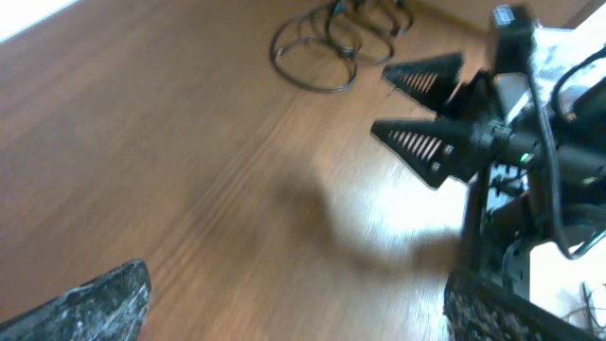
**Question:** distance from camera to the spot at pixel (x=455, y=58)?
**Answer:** About 0.310 metres

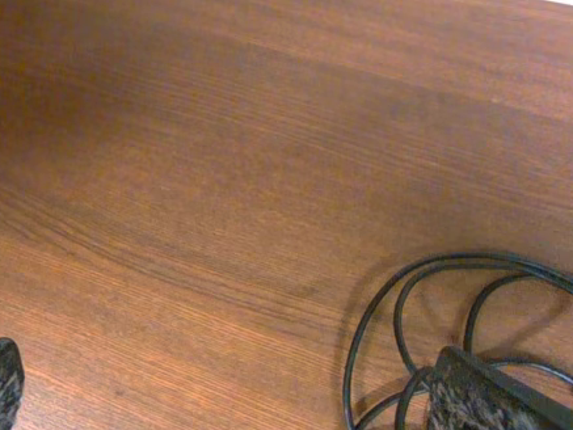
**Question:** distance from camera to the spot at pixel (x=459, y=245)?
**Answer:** About 0.390 metres

